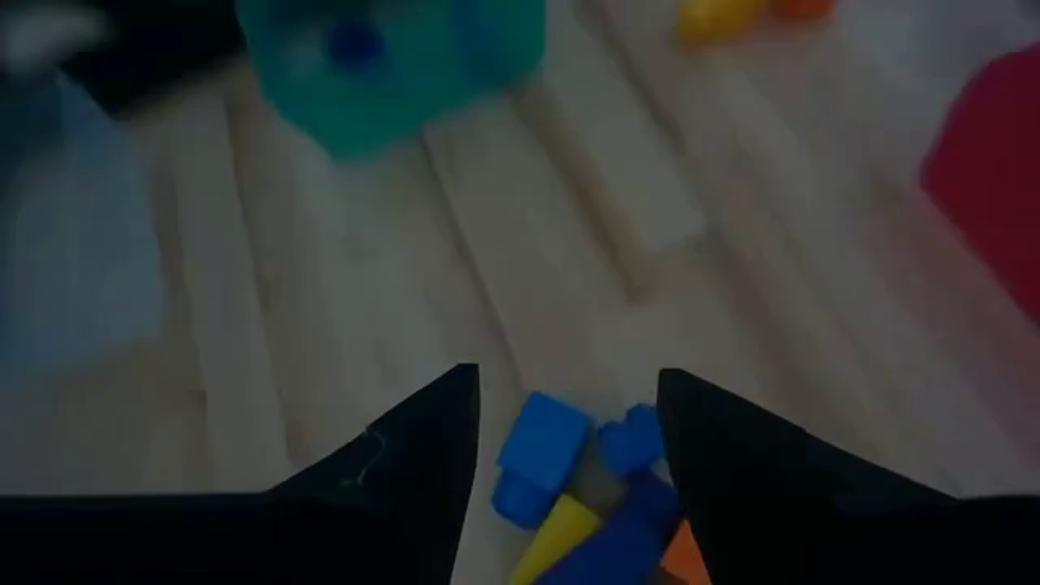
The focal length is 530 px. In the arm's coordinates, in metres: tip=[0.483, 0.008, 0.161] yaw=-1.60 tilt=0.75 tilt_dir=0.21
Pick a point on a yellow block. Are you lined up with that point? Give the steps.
Yellow block: at (572, 522)
Going straight down, the gripper lands at: (614, 445)
Gap right in the picture ~ -0.021 m
Gap up in the picture ~ -0.033 m
Picture right, in the arm's axes = (cos(yaw), sin(yaw)) = (cos(-1.60), sin(-1.60)) = (-0.029, -1.000)
Picture up, in the arm's axes = (-sin(yaw), cos(yaw)) = (1.000, -0.029)
Move = gap right * picture right + gap up * picture up = -0.021 * (-0.029, -1.000) + (-0.033) * (1.000, -0.029) = (-0.032, 0.022) m
Goal = tip + move = (0.483, 0.008) + (-0.032, 0.022) = (0.451, 0.030) m
Distance to move = sqrt((-0.032)**2 + 0.022**2) = 0.039 m
Lined up (within 0.02 m)? 0.039 >= 0.02, so no
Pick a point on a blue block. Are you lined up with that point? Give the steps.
Blue block: at (629, 437)
Going straight down, the gripper lands at: (614, 445)
Gap right in the picture ~ 0.007 m
Gap up in the picture ~ 0.003 m
Picture right, in the arm's axes = (cos(yaw), sin(yaw)) = (cos(-1.60), sin(-1.60)) = (-0.029, -1.000)
Picture up, in the arm's axes = (-sin(yaw), cos(yaw)) = (1.000, -0.029)
Move = gap right * picture right + gap up * picture up = 0.007 * (-0.029, -1.000) + 0.003 * (1.000, -0.029) = (0.003, -0.007) m
Goal = tip + move = (0.483, 0.008) + (0.003, -0.007) = (0.486, 0.001) m
Distance to move = sqrt(0.003**2 + (-0.007)**2) = 0.008 m
Lined up (within 0.02 m)? 0.008 < 0.02, so yes
